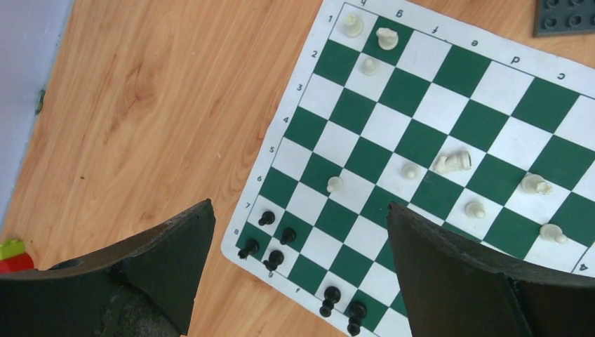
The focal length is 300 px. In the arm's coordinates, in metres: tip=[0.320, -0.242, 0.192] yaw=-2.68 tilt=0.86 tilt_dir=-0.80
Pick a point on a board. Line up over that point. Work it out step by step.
Board: pixel (469, 93)
Where the gripper would land: (358, 175)
Offset right in the image ≈ 0.100 m
Offset up in the image ≈ 0.080 m
Image right, in the arm's axes = (cos(yaw), sin(yaw)) = (cos(-2.68), sin(-2.68)) = (-0.895, -0.445)
Image up, in the arm's axes = (-sin(yaw), cos(yaw)) = (0.445, -0.895)
Move = offset right * image right + offset up * image up = 0.100 * (-0.895, -0.445) + 0.080 * (0.445, -0.895) = (-0.054, -0.116) m
Goal = tip + move = (0.320, -0.242) + (-0.054, -0.116) = (0.266, -0.358) m
Length of the move = sqrt((-0.054)^2 + (-0.116)^2) = 0.128 m
Lined up already (within 0.02 m)? 0.128 >= 0.02, so no
